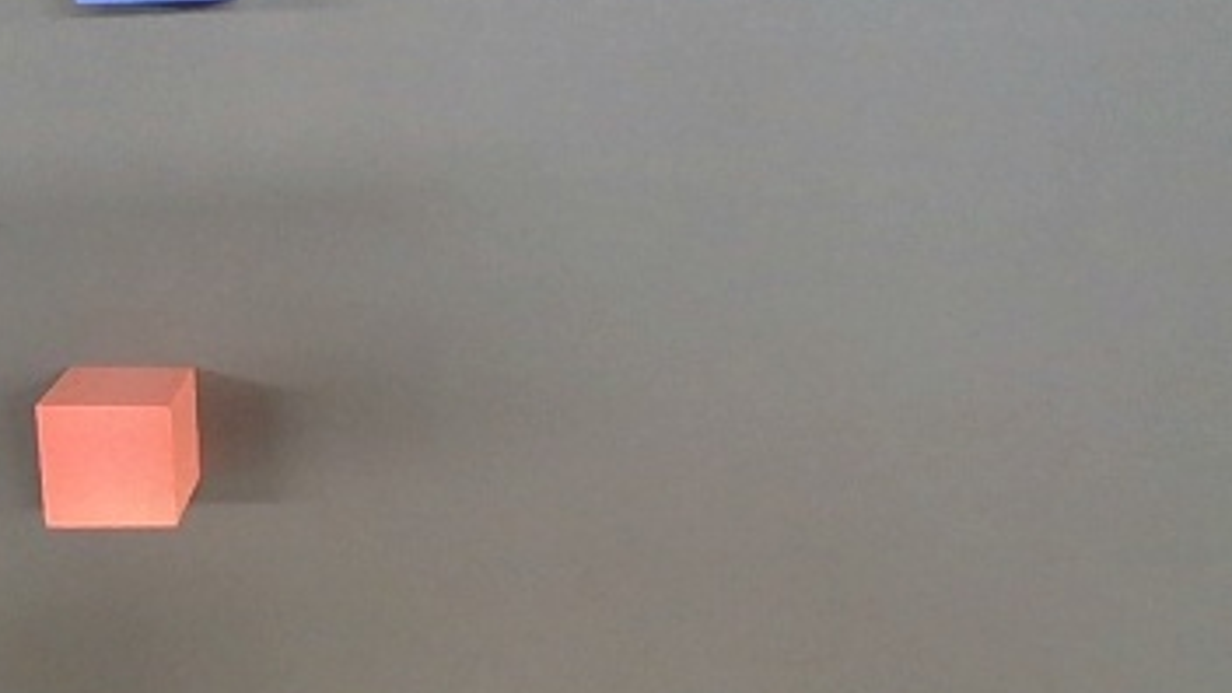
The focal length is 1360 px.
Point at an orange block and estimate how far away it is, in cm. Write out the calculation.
Location: (120, 432)
Edge pixels: (117, 369), (117, 526)
Size in the image = 526 - 369 = 157 px
Real size ≈ 7.6 cm
Distance = focal length · real size / size in the image = 1360 · 7.6 / 157 = 65.8 cm
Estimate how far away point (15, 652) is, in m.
0.714
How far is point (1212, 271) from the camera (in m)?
0.668
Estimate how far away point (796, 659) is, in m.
0.720
